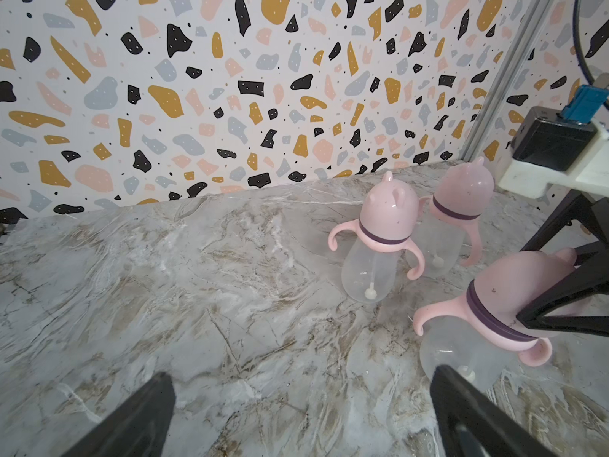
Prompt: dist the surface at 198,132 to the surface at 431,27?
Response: approx. 54.1 centimetres

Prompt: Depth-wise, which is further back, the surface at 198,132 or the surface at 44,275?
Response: the surface at 198,132

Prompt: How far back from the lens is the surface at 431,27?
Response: approx. 57.3 centimetres

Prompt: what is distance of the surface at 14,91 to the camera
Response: approx. 38.6 centimetres

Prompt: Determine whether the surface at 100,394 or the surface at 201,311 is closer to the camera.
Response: the surface at 100,394

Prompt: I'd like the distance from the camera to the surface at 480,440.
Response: approx. 6.8 centimetres

